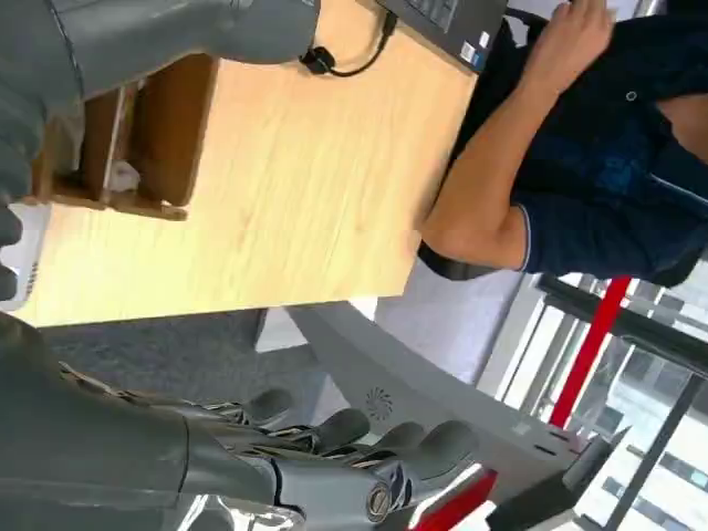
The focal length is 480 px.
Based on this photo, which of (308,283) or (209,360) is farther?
(209,360)

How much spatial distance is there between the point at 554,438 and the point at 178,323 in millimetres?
1012

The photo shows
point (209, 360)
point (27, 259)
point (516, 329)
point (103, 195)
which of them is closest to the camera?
point (103, 195)

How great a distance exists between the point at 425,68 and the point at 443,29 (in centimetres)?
4.2

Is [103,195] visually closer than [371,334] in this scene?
Yes

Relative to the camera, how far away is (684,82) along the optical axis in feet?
2.05

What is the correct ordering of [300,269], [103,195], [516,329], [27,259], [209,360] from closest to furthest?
1. [103,195]
2. [27,259]
3. [300,269]
4. [209,360]
5. [516,329]

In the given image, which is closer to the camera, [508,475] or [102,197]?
[102,197]

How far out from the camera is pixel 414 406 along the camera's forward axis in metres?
1.25

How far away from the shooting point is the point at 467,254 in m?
0.64

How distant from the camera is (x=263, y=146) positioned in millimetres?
412

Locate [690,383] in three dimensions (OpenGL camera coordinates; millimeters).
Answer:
(1926, -675, -2753)

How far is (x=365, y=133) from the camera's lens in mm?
496

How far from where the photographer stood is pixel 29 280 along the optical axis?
295mm

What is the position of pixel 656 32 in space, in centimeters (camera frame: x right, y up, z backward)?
(40.5, 31.2, -64.7)

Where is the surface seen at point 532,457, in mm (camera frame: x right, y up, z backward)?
(387, -417, -1040)

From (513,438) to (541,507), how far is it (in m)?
0.17

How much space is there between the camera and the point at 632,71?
2.136 feet

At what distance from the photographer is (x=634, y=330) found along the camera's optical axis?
2710 millimetres

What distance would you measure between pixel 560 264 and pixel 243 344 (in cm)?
114.6

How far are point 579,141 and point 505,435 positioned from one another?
28.13 inches

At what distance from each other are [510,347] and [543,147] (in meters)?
2.79

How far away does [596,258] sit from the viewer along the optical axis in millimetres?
645
